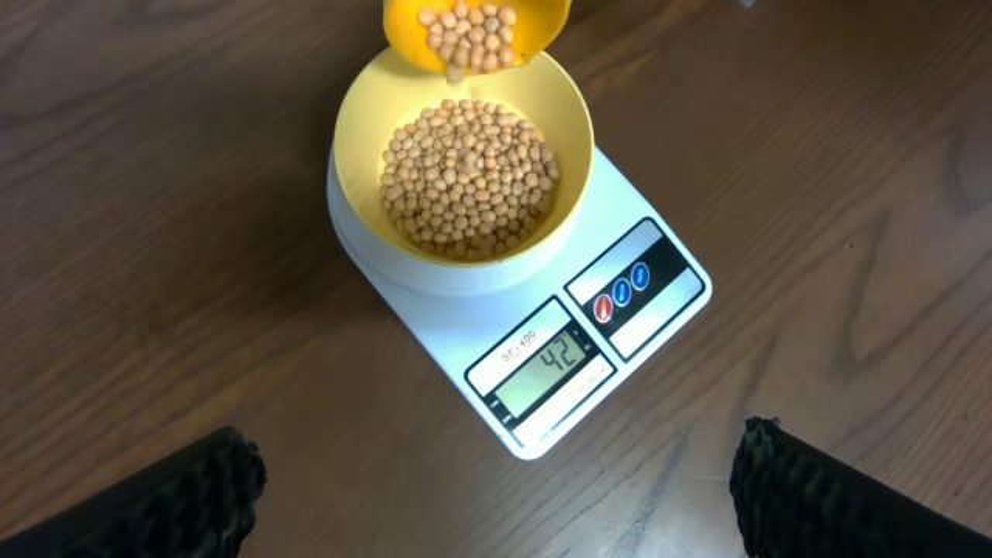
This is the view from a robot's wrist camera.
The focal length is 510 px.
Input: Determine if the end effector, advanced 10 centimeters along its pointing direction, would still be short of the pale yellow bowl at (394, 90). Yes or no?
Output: Yes.
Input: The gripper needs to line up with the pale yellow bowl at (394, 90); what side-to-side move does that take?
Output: Left by 5.3 centimeters.
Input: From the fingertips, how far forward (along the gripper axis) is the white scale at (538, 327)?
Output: 16.7 centimeters.
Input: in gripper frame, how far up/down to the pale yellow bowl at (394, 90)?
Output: Up by 4.6 centimeters.
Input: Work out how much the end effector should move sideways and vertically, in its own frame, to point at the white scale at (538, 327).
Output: Right by 2.1 centimeters / down by 7.3 centimeters.
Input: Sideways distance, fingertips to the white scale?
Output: Right by 2.1 centimeters.
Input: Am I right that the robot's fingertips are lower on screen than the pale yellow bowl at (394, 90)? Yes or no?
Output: Yes.
